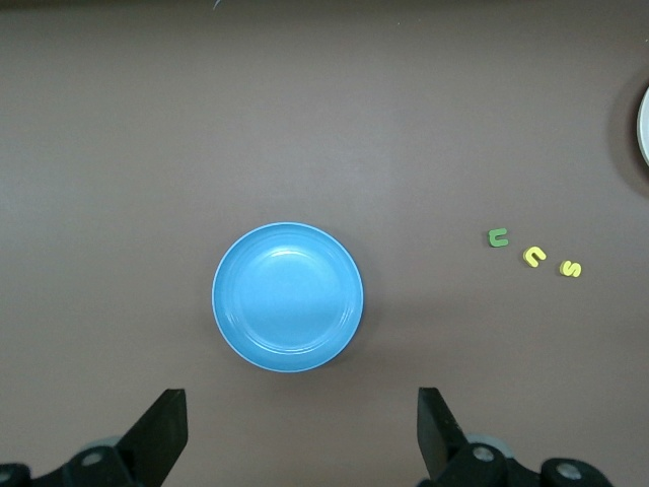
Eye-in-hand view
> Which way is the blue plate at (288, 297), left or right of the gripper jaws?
left
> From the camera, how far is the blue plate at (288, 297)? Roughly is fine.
53 cm
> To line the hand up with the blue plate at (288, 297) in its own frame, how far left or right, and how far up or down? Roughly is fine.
4 cm left, 4 cm down
